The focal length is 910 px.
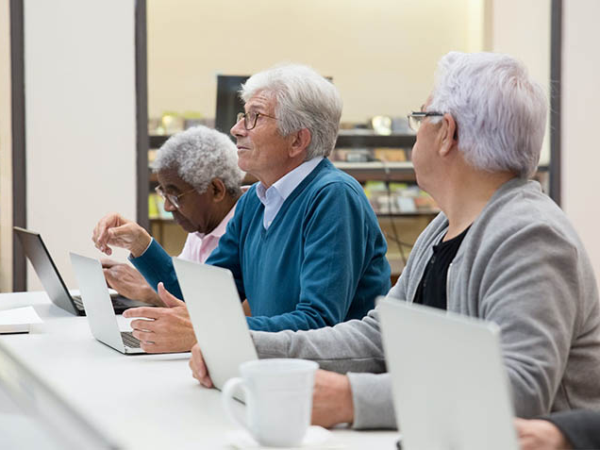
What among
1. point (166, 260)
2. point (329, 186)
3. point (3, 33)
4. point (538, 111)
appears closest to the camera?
point (538, 111)

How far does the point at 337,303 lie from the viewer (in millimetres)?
1983

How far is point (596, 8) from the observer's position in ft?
17.4

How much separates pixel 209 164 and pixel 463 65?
5.18 feet

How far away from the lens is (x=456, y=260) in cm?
148

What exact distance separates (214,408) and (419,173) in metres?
0.57

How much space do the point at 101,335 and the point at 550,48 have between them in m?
3.98

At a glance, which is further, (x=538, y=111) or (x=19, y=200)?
(x=19, y=200)

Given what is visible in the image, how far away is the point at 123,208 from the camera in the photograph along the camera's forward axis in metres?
4.67

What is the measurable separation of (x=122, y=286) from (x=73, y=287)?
191cm

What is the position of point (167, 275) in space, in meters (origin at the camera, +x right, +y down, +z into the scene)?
(-0.40, 0.15, 2.75)

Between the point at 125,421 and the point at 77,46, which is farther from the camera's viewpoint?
the point at 77,46

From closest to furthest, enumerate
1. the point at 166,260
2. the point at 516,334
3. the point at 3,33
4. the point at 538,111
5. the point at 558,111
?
the point at 516,334 → the point at 538,111 → the point at 166,260 → the point at 3,33 → the point at 558,111

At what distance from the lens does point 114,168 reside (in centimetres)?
465

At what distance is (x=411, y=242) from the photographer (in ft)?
16.8

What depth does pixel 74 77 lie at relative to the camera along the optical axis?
4.56 metres

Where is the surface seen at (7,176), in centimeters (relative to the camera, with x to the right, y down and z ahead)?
(-148, -24, 454)

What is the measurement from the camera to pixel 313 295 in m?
1.97

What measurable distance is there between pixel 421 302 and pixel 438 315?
83 centimetres

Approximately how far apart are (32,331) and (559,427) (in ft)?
4.86

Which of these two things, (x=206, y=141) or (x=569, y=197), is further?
(x=569, y=197)

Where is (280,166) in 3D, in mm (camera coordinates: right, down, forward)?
(-51, -155, 2400)

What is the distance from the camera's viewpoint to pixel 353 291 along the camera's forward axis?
2.09 m
